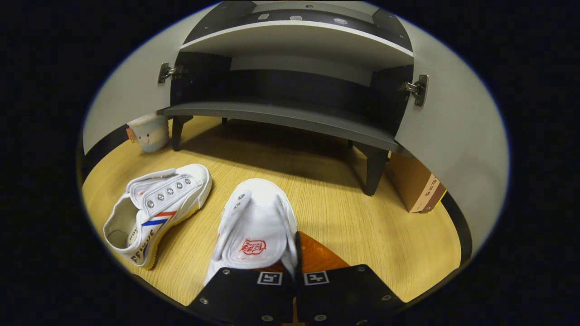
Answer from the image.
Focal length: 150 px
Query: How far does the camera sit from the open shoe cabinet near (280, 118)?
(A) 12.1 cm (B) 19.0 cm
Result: B
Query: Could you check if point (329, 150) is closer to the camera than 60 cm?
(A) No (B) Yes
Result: B
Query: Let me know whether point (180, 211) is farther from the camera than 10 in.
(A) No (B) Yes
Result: A
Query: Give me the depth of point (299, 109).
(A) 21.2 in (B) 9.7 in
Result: B
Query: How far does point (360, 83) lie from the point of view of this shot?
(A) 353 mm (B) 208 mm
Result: A
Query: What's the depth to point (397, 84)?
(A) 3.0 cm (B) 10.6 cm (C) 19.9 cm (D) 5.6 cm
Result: C
